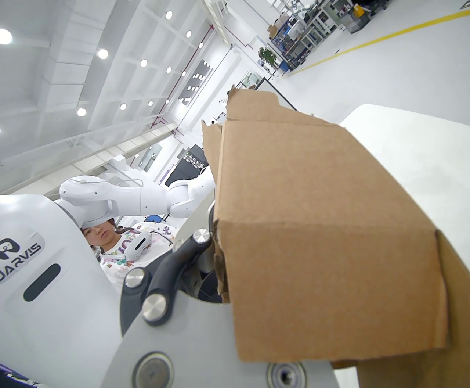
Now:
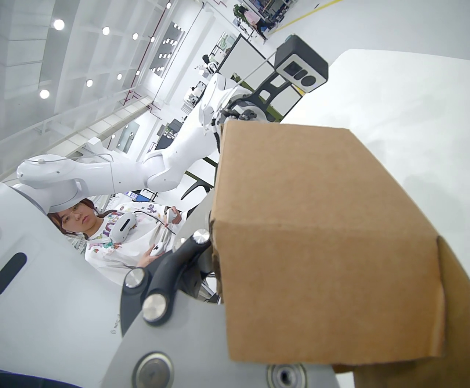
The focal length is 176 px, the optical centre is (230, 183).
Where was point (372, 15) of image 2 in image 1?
[389, 62]
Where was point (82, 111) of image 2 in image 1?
[113, 130]
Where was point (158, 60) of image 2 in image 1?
[186, 91]
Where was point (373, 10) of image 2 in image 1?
[390, 58]
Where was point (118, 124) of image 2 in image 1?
[143, 145]
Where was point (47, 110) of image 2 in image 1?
[81, 126]
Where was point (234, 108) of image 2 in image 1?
hidden
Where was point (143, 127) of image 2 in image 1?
[165, 150]
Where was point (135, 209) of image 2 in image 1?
[151, 229]
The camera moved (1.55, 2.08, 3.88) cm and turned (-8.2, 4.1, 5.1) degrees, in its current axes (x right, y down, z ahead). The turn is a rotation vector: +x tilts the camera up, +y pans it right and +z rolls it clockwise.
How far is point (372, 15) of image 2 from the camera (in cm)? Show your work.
Same point in image 1: (389, 62)
Lens distortion: too large to triangulate
Depth by eye ~ 122.6 cm
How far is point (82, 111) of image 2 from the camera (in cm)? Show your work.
Same point in image 1: (113, 130)
Lens distortion: too large to triangulate
Depth by eye ~ 459.3 cm
